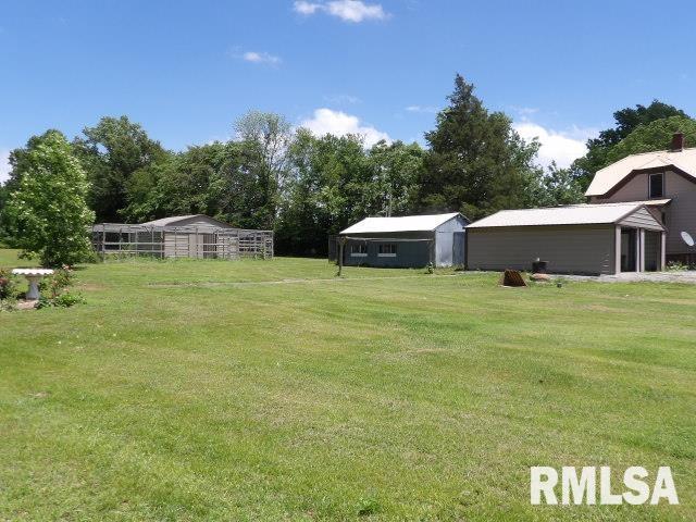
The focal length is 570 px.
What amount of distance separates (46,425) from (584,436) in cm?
498

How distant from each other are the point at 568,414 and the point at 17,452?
5.14m

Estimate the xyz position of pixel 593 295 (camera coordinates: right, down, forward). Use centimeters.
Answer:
(847, 118, 1977)

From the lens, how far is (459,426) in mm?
5461

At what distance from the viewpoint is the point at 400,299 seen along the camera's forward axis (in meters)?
16.6

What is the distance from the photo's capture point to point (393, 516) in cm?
374

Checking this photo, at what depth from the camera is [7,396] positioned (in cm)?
626

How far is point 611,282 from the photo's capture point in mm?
24141

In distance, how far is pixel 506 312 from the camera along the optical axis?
1434cm

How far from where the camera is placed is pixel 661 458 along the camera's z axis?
4773mm

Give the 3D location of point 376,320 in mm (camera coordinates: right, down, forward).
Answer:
(622, 1279, 12352)

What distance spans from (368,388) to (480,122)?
52808 mm

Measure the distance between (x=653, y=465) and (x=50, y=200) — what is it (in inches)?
1045

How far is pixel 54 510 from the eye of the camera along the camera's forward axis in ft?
12.2

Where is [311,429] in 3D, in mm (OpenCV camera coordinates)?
(-340, 1570, 5348)

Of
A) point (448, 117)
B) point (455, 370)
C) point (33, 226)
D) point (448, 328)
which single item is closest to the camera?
point (455, 370)

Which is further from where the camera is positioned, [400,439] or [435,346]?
[435,346]

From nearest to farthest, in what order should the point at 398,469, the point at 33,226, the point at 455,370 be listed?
the point at 398,469 → the point at 455,370 → the point at 33,226

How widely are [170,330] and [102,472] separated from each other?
6092mm

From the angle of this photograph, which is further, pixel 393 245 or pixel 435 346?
pixel 393 245

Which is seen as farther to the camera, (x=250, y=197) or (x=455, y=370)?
(x=250, y=197)

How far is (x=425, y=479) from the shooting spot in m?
4.26

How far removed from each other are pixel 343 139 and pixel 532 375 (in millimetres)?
58934
